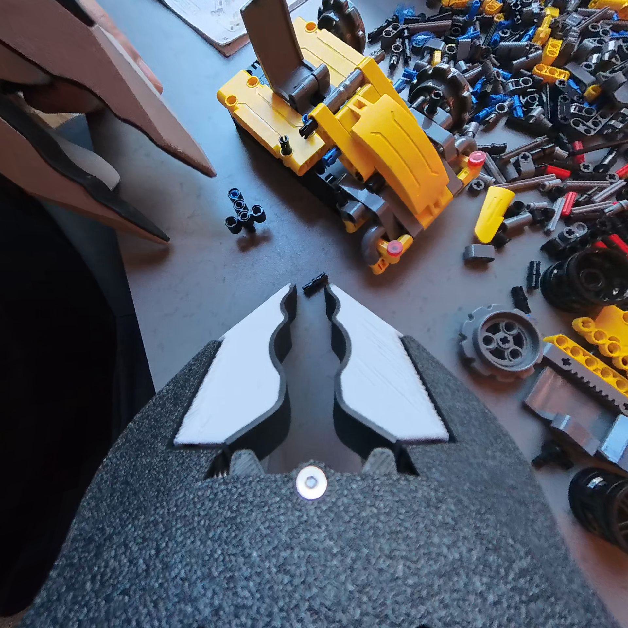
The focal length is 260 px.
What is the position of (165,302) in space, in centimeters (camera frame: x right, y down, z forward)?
(-8.9, -0.7, 15.8)

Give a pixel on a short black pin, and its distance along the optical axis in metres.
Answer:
[315, 285], 0.153 metres

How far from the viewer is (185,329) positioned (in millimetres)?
154

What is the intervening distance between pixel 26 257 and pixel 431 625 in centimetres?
31.4

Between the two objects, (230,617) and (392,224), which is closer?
(230,617)

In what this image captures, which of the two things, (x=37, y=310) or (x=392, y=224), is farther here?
(x=37, y=310)

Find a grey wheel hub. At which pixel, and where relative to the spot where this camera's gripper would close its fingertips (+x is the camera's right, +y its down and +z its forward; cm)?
[503, 341], offset (9.8, 2.8, -1.6)

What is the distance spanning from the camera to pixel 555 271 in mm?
144

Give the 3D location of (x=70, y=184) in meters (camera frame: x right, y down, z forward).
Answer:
(-0.121, -0.064, 0.131)

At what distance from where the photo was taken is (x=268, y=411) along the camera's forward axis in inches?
2.73

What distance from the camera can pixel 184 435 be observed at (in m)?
0.064

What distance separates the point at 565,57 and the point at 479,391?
0.745 ft

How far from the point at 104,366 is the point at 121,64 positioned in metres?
0.218

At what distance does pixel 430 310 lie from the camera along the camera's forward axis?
150mm

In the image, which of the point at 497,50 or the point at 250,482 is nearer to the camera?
the point at 250,482

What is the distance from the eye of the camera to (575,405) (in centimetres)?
13.3

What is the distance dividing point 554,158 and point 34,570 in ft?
1.537

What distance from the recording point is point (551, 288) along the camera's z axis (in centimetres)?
14.4

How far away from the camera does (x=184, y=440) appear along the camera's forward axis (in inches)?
2.47
